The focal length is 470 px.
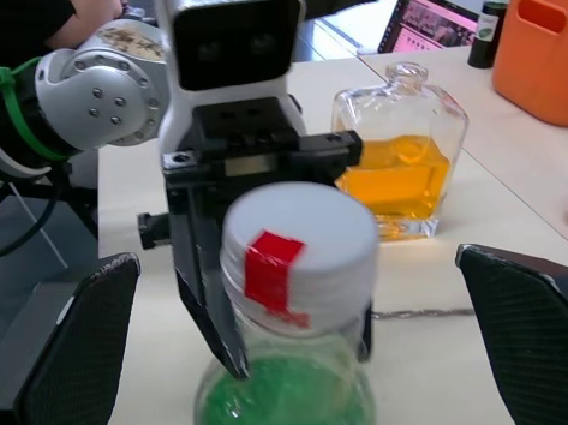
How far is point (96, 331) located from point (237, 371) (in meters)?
0.07

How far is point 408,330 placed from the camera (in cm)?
33.8

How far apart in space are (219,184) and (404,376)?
8.28 inches

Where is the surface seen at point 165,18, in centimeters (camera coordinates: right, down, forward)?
(-3.5, -5.8, 14.0)

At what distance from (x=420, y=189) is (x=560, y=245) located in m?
0.14

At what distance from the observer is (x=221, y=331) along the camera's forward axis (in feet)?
0.47

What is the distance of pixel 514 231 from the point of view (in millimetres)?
432

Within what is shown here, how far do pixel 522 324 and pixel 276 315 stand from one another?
4.6 centimetres

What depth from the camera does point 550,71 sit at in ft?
1.86

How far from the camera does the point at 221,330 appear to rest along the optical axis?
0.470 feet

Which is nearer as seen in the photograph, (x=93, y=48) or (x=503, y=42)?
(x=93, y=48)

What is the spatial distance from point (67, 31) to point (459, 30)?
2.544 feet

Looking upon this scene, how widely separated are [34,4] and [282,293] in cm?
100.4

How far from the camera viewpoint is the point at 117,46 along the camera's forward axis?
0.26m

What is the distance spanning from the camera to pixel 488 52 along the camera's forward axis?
727 mm

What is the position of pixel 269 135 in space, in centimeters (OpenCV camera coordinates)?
(-0.5, -2.8, 17.3)

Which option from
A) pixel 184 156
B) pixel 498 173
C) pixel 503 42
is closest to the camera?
pixel 184 156

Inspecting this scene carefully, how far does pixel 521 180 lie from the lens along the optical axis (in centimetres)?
49.7

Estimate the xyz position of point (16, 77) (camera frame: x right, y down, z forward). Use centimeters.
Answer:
(-15.5, -7.8, 26.5)

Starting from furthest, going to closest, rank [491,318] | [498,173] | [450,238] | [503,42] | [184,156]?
[503,42]
[498,173]
[450,238]
[184,156]
[491,318]

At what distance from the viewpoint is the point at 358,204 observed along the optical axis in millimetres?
109

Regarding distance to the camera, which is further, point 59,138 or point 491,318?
point 59,138

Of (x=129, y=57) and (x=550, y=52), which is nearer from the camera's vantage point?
(x=129, y=57)
